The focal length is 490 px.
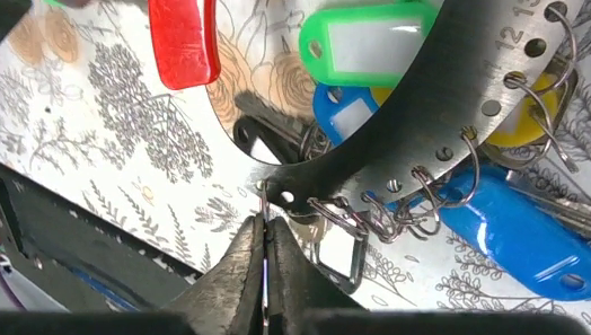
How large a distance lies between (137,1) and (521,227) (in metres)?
0.163

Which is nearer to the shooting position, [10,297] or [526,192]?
[526,192]

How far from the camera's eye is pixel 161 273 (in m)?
0.280

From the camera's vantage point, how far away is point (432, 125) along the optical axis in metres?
0.120

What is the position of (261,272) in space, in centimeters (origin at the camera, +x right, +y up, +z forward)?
(-0.7, -2.1, 9.9)

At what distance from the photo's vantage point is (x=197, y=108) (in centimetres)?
20.1

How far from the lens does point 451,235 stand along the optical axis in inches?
6.10

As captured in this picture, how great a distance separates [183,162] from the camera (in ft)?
0.733

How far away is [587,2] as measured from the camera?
10.9cm

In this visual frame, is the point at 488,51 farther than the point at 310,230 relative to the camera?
No

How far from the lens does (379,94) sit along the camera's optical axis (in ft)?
0.457

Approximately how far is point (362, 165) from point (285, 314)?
6.6 centimetres

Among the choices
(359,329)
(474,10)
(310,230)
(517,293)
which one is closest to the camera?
(359,329)

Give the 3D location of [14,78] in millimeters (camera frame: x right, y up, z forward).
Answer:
(-174, 55, 291)

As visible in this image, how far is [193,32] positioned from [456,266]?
0.108 metres

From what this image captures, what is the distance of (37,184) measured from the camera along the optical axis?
0.344 meters

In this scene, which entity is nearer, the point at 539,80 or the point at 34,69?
the point at 539,80

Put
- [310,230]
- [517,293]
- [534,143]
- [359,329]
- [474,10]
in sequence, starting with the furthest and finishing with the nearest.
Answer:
1. [310,230]
2. [517,293]
3. [534,143]
4. [474,10]
5. [359,329]

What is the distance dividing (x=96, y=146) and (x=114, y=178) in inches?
0.81

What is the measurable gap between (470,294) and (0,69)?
29.7 centimetres

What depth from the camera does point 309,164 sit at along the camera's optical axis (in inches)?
5.63

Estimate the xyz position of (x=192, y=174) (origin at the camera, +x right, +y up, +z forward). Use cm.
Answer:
(-4.8, -0.3, 22.3)

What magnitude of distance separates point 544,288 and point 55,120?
0.263 metres
